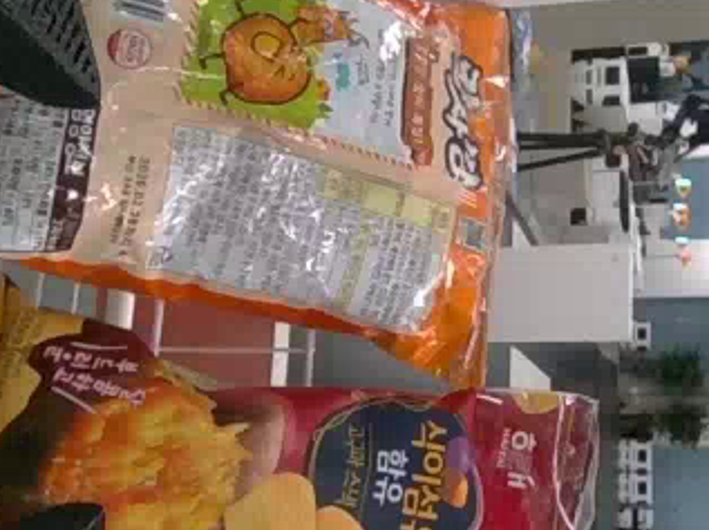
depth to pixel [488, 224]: 37 centimeters.
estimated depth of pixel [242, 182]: 33 centimeters.
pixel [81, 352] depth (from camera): 32 centimeters.
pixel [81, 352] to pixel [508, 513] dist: 17 centimeters.
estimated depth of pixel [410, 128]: 35 centimeters.
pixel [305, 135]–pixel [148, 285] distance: 8 centimeters.
